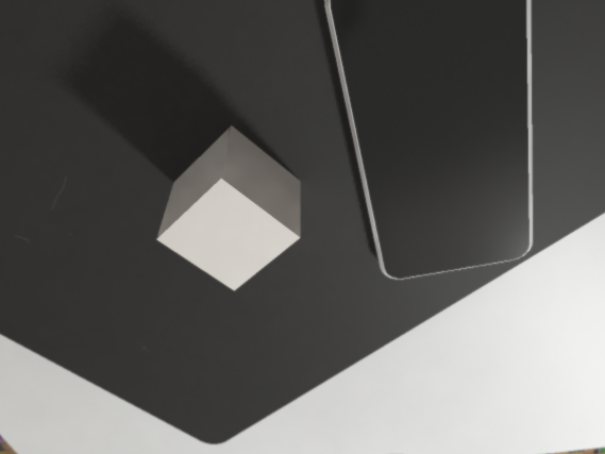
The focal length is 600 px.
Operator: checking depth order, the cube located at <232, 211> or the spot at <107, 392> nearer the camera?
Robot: The cube located at <232, 211>.
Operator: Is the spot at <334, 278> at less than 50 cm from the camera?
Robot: Yes.
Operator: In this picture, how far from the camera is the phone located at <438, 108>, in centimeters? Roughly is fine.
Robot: ~24 cm.
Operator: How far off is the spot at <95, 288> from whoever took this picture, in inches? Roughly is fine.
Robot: ~12 in.
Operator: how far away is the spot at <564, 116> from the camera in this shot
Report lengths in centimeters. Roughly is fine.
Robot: ~26 cm.
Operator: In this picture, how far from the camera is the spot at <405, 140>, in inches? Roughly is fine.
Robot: ~10 in.
